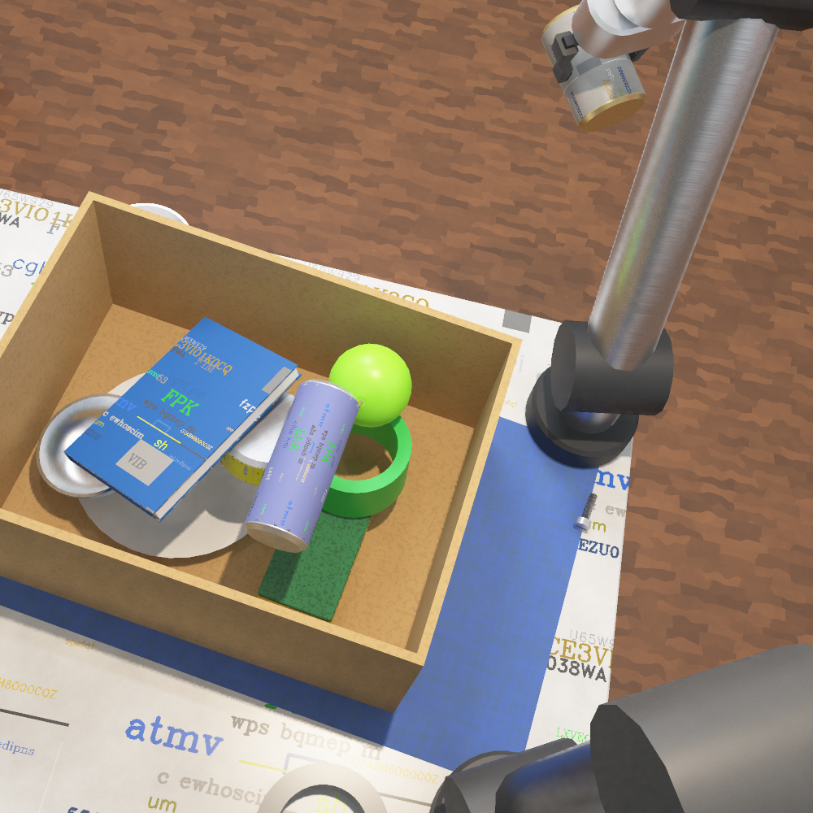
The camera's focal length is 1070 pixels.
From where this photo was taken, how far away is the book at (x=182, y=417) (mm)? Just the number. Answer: 890
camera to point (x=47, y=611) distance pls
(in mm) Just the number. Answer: 931
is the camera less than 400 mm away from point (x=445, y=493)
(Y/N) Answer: N.
